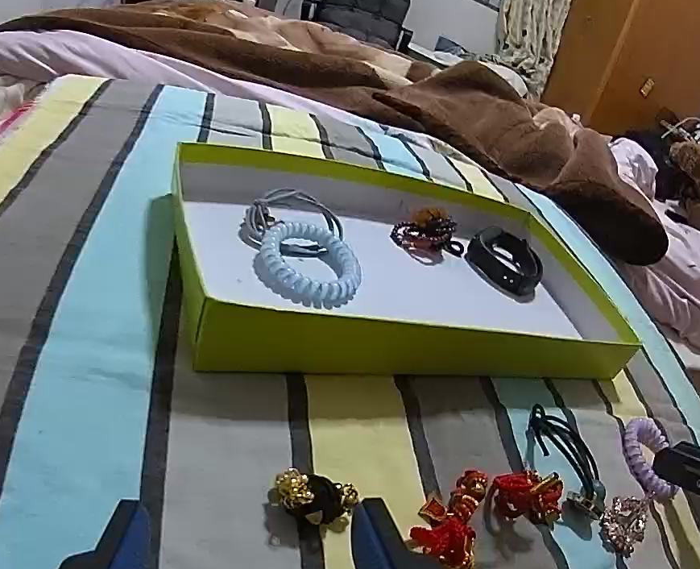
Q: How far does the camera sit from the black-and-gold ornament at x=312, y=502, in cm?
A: That's 14.1 cm.
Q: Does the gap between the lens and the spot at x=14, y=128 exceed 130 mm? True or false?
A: True.
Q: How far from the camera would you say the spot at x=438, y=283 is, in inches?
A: The spot at x=438, y=283 sits about 11.6 in away.
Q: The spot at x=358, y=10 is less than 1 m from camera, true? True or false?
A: False.
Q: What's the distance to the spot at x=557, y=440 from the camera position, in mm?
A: It's about 226 mm away.
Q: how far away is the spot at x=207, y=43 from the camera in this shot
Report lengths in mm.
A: I'd say 729 mm.
